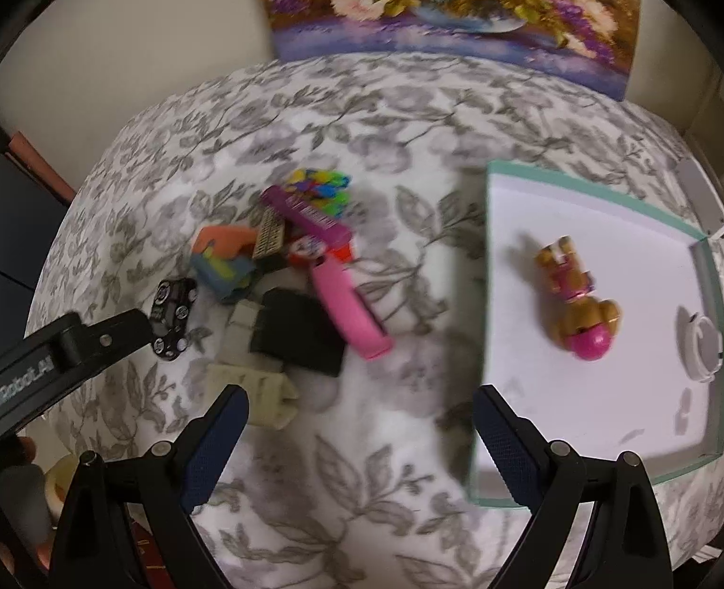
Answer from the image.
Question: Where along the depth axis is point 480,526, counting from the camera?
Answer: about 12.7 centimetres

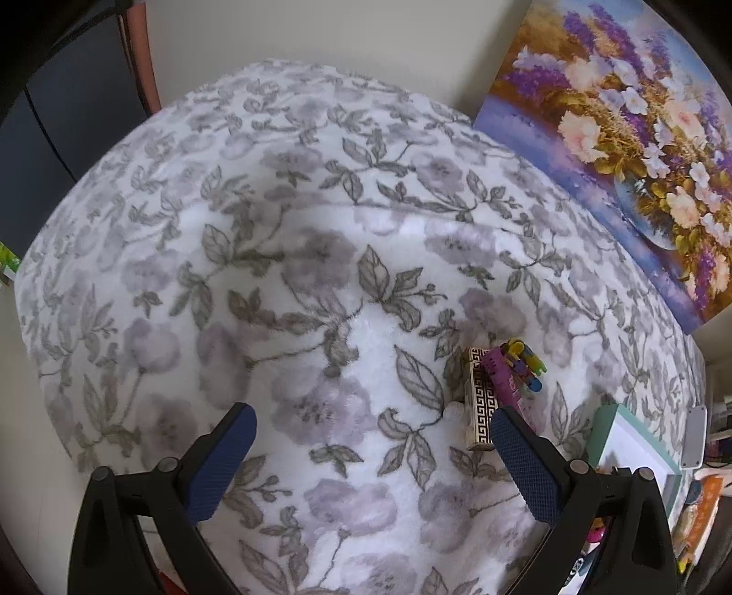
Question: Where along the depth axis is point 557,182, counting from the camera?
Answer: about 31.9 centimetres

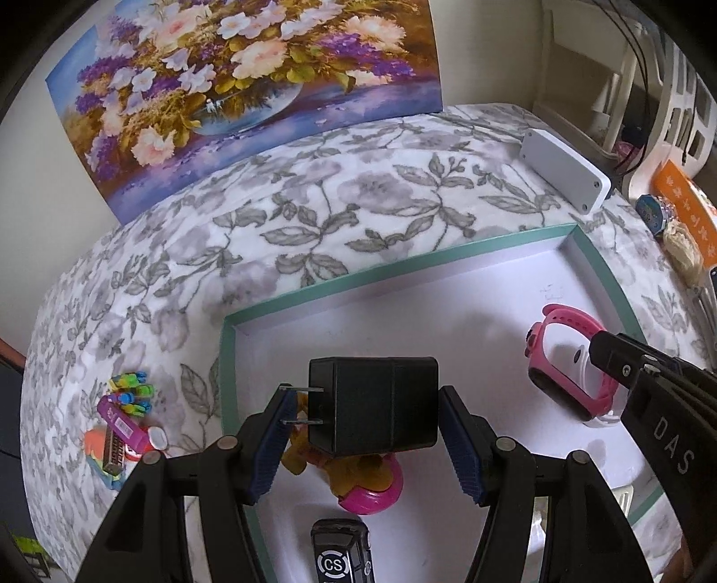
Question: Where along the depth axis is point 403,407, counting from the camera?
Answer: about 10.1 centimetres

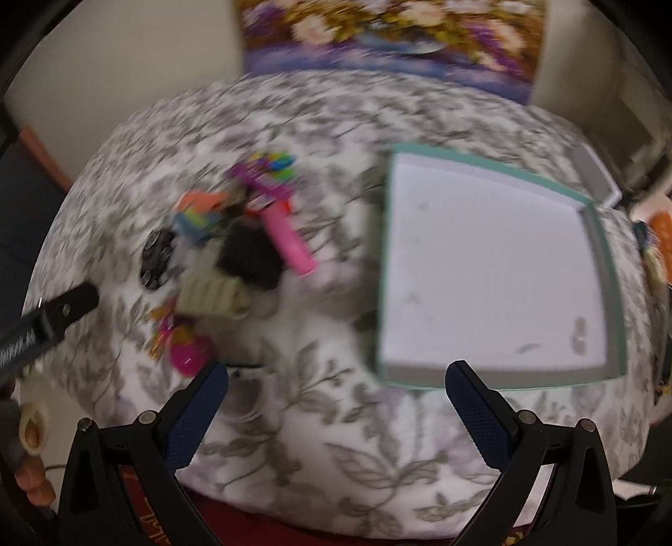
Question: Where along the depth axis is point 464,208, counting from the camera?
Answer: about 22.5 centimetres

